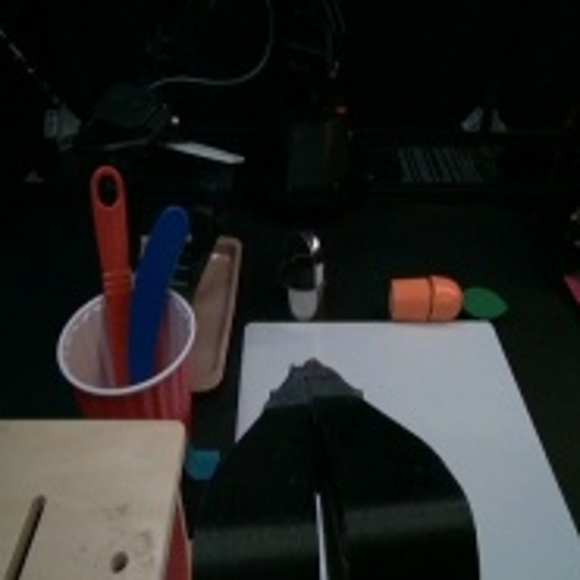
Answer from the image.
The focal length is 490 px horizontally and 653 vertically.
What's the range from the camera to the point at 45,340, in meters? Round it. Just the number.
0.53
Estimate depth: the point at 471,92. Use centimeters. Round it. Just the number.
80
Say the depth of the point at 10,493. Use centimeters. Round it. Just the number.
27
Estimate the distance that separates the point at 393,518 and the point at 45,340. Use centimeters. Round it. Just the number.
54
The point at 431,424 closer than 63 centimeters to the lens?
yes
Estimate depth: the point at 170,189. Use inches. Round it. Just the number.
29
